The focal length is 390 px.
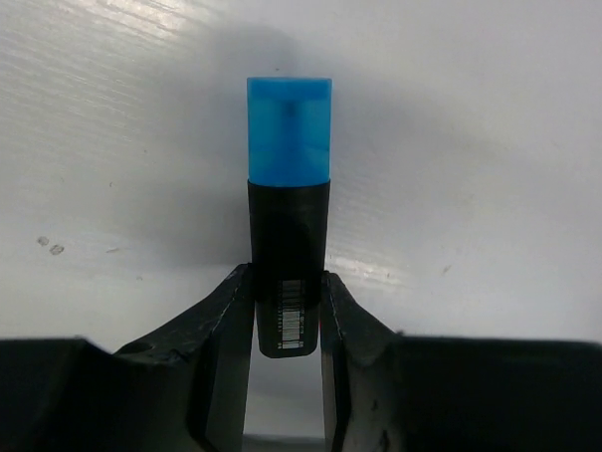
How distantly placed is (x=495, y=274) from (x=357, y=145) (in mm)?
101

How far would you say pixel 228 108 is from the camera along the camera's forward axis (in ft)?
0.44

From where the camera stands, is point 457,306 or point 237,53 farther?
point 457,306

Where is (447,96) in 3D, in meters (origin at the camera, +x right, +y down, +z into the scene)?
(0.057, -0.051, 0.152)

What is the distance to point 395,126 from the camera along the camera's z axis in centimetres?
15.2

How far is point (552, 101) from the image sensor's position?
0.538 ft

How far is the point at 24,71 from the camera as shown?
11.8 centimetres

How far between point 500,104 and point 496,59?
18 millimetres

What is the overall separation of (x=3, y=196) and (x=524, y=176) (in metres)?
0.20

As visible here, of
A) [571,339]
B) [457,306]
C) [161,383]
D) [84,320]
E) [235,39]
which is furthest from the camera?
[571,339]

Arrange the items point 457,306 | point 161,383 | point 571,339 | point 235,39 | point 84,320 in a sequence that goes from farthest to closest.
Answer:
point 571,339, point 457,306, point 84,320, point 235,39, point 161,383

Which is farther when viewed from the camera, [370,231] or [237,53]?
[370,231]

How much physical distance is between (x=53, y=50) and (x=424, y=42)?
123 mm

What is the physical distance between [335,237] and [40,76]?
0.12 m

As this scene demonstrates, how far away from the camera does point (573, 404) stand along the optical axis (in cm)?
3.0

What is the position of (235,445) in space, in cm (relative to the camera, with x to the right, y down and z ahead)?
(-1.8, 5.9, 10.3)

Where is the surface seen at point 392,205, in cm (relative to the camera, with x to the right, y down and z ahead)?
(3.8, -0.9, 16.4)

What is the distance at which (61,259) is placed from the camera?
14.1cm

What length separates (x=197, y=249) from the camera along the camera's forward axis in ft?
0.50

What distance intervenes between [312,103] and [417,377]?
0.322 ft

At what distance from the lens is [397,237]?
0.17 m

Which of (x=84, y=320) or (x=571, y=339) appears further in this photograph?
(x=571, y=339)

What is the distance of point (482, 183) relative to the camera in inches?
6.73
